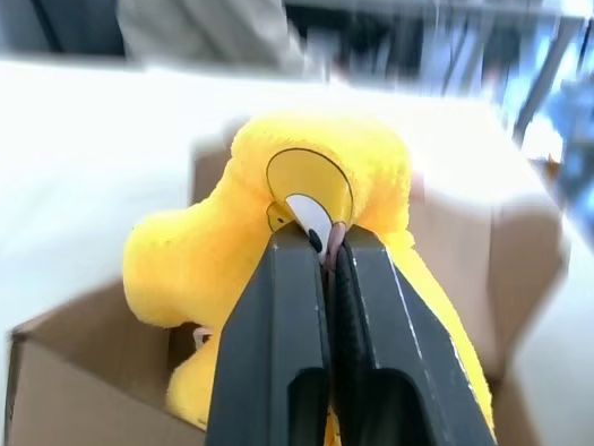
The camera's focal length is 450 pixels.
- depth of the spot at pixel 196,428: 11.7 centimetres
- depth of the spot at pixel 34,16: 88.0 centimetres
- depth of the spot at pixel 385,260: 7.5 centimetres
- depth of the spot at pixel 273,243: 7.9 centimetres
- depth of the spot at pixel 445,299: 11.6 centimetres
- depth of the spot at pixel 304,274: 7.0 centimetres
